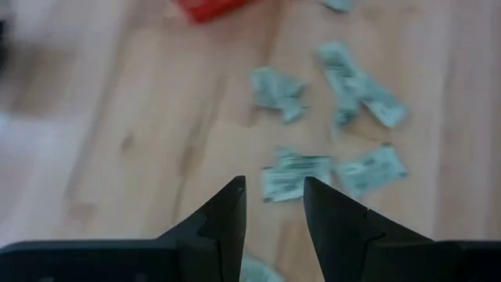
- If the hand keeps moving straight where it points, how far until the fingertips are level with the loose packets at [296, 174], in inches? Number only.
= 4.5
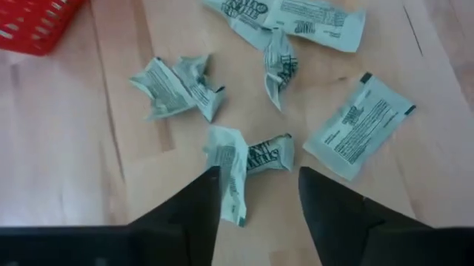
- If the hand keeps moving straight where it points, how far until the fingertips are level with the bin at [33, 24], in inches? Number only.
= 3.5
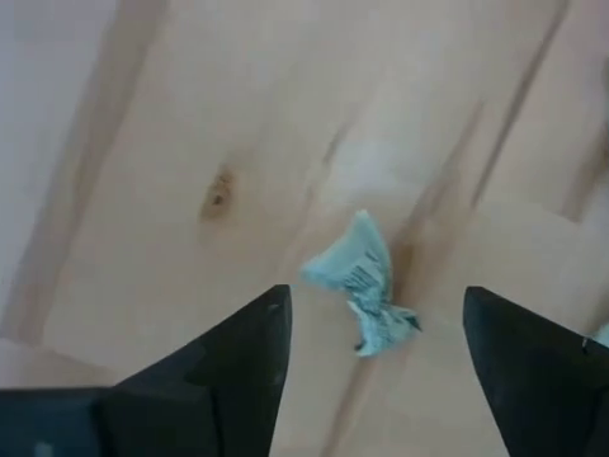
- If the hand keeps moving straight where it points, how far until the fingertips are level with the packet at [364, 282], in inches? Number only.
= 1.2
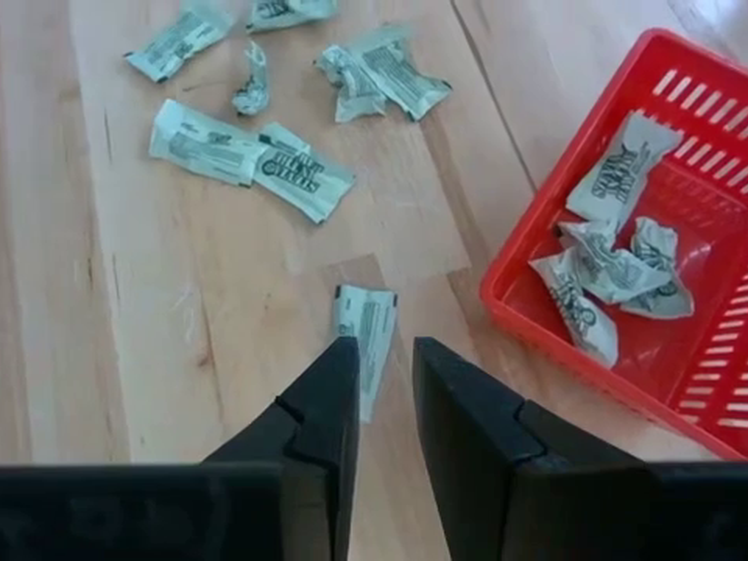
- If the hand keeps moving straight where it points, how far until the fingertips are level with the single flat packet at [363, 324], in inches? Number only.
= 4.7
